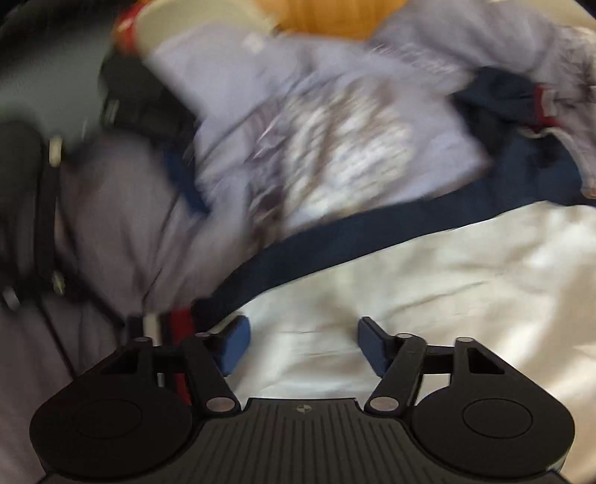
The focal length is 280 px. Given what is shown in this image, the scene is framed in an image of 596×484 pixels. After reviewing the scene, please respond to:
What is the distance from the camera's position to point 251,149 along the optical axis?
0.743 ft

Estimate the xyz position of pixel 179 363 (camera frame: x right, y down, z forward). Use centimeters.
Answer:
(-3.9, 3.3, 7.8)

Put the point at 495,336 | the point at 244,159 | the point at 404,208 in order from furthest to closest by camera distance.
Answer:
1. the point at 244,159
2. the point at 404,208
3. the point at 495,336

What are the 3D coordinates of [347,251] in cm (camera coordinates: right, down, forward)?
(2.4, -0.4, 15.1)

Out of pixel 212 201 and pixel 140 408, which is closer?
pixel 140 408

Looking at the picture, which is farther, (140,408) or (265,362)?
(265,362)

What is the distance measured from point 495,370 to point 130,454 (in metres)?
0.096

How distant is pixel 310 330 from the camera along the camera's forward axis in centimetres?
13.3

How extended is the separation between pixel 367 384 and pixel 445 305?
2.33 inches

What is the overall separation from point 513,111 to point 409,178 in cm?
27.1

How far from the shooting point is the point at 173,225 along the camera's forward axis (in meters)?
0.188

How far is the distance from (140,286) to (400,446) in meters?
0.173

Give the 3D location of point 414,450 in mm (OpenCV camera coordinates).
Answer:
(21, 37, 41)

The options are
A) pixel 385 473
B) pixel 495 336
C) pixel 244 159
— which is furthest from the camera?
pixel 244 159

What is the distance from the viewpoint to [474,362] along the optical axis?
0.075 m

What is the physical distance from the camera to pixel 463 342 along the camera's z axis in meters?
0.082

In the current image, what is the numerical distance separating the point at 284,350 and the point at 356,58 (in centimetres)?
39.0

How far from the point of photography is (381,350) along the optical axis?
0.302ft

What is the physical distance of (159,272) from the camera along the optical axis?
168 mm

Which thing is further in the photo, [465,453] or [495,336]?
[495,336]

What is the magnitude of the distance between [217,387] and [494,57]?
0.670 m

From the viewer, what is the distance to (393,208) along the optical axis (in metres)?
0.166

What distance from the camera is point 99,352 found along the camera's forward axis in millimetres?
121
